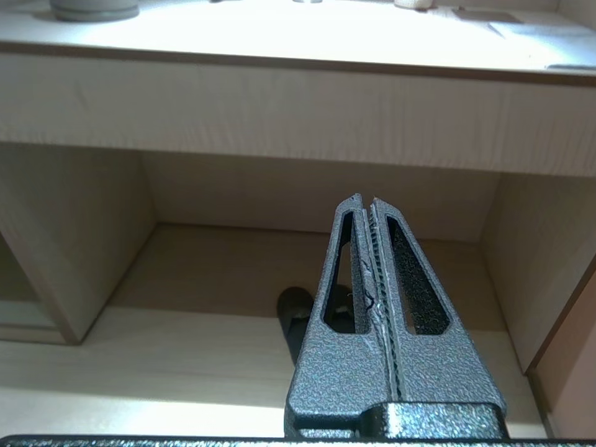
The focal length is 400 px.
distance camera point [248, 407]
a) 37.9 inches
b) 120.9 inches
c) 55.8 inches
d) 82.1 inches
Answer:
a)
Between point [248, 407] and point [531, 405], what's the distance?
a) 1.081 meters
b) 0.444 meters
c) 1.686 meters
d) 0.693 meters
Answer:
d)
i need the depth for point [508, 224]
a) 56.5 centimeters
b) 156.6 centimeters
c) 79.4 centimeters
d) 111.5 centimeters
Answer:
d)
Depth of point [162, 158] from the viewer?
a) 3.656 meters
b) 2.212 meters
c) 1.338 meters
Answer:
c)
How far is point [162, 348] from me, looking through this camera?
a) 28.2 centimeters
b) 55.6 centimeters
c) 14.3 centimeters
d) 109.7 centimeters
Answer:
d)
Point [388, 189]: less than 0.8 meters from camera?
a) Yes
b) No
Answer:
b)
